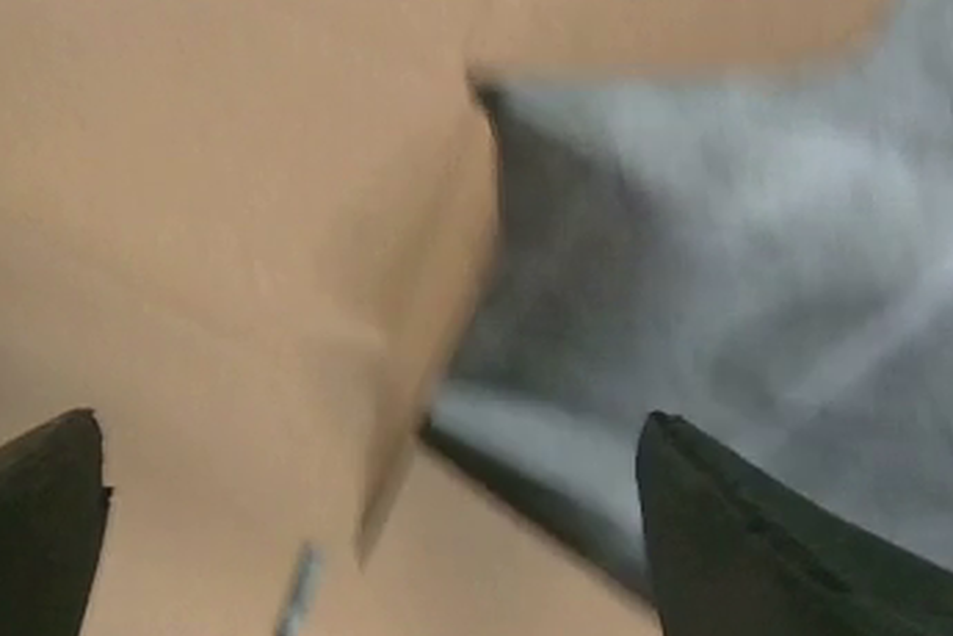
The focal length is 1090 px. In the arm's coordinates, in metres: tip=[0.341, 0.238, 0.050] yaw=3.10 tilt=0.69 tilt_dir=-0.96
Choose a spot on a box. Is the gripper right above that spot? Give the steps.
Box: pixel (64, 106)
Spot straight below the gripper: (474, 352)
Error right in the picture ≈ -0.082 m
Error up in the picture ≈ 0.036 m
Picture right, in the arm's axes = (cos(yaw), sin(yaw)) = (cos(3.10), sin(3.10)) = (-0.999, 0.042)
Picture up, in the arm's axes = (-sin(yaw), cos(yaw)) = (-0.042, -0.999)
Move = error right * picture right + error up * picture up = -0.082 * (-0.999, 0.042) + 0.036 * (-0.042, -0.999) = (0.080, -0.039) m
New position = tip + move = (0.341, 0.238) + (0.080, -0.039) = (0.421, 0.199) m
Length of the move = sqrt(0.080^2 + (-0.039)^2) = 0.089 m
Lined up (within 0.02 m)? 0.089 >= 0.02, so no
